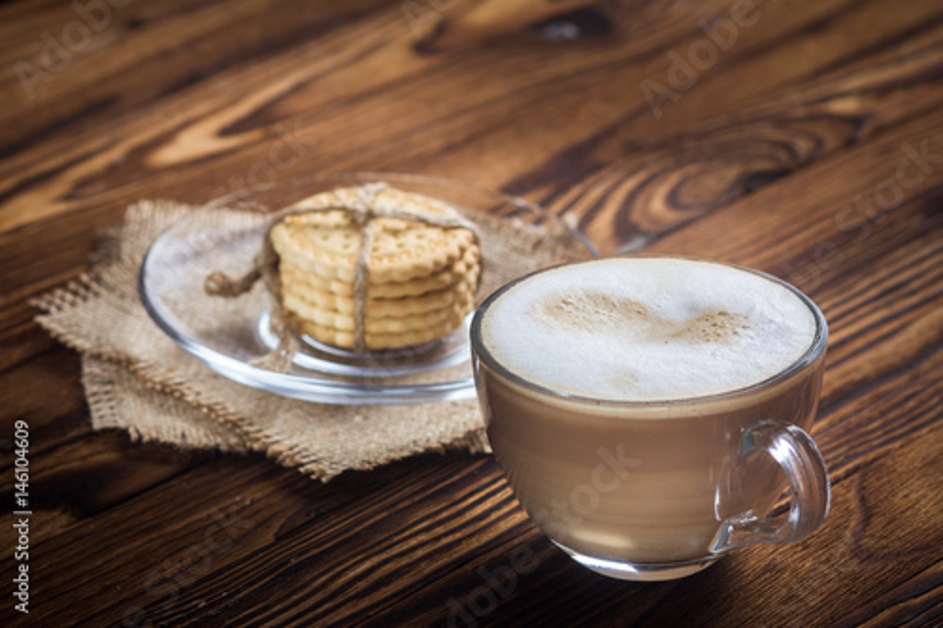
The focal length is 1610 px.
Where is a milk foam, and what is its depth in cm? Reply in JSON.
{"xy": [647, 330], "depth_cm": 42.4}
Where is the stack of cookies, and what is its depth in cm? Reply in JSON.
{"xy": [393, 264], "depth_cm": 52.6}
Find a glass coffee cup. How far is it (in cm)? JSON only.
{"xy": [653, 408], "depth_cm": 39.4}
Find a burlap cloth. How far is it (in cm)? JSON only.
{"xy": [231, 408], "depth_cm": 50.0}
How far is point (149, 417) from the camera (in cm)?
49.5
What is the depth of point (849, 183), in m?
0.641
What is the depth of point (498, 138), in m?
0.709
